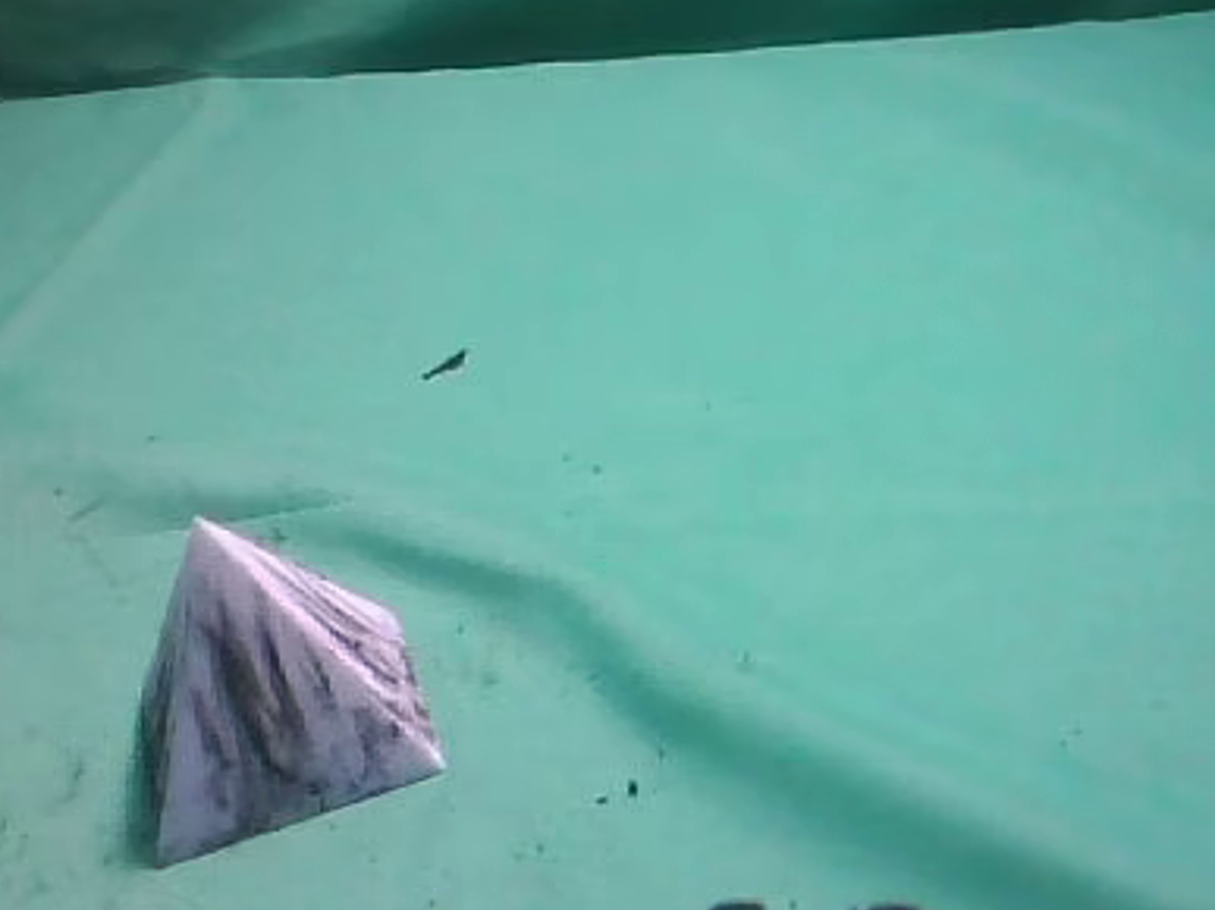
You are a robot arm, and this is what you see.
**Looking at the picture, what's the actual width of the pyramid? (Unit: centimeters)**
My estimate is 5.6 cm.

